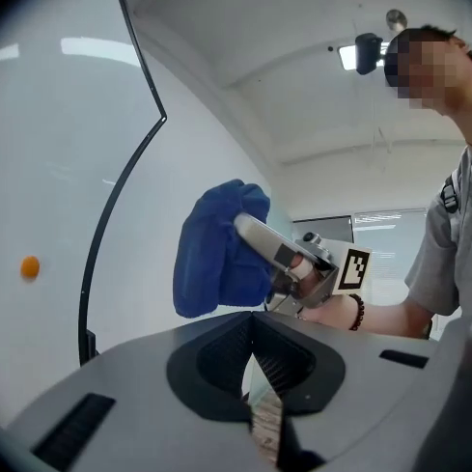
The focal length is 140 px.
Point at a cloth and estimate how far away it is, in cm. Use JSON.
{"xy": [219, 247], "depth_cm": 14.3}
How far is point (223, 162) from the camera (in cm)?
107.1
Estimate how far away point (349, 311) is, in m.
0.204
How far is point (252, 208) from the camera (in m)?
0.164
